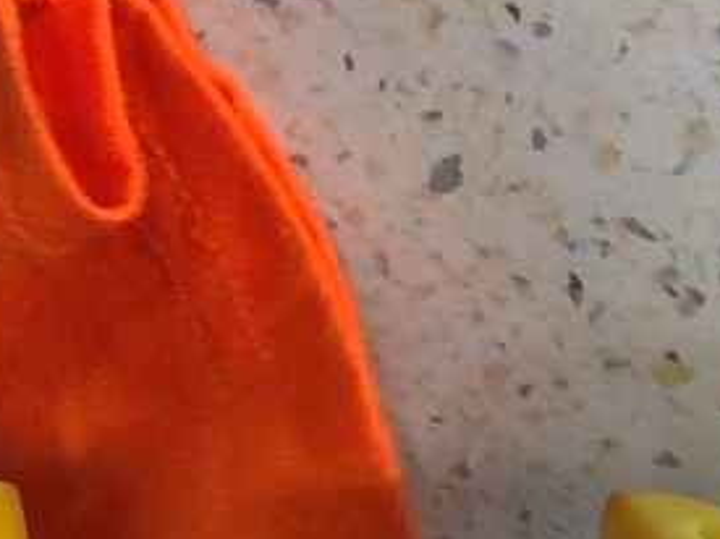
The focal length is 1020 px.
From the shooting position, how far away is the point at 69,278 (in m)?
0.12

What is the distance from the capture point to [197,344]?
121 mm

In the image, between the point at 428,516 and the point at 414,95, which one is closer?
the point at 414,95

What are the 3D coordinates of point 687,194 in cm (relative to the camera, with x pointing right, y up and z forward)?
(3.3, 0.8, 10.5)

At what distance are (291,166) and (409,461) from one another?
0.04 m

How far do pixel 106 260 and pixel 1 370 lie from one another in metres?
0.02

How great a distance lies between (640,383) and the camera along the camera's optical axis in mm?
115

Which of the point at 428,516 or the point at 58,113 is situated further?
the point at 428,516

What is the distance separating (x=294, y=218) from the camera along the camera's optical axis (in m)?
0.11

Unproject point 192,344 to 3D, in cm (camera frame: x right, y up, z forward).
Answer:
(-2.0, -0.9, 12.1)

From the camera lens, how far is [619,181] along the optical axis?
0.351 ft

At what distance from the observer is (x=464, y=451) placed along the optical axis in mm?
125

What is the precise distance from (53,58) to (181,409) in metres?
0.04

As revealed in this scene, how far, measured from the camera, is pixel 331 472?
122mm

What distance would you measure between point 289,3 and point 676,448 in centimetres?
6.5

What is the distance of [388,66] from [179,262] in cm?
3.3

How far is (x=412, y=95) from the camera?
11.0 centimetres

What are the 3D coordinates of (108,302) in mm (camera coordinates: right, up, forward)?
(-30, -4, 121)

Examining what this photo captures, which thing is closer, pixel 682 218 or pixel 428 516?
pixel 682 218

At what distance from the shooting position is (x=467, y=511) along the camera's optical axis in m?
0.13

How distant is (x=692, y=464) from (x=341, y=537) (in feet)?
0.13
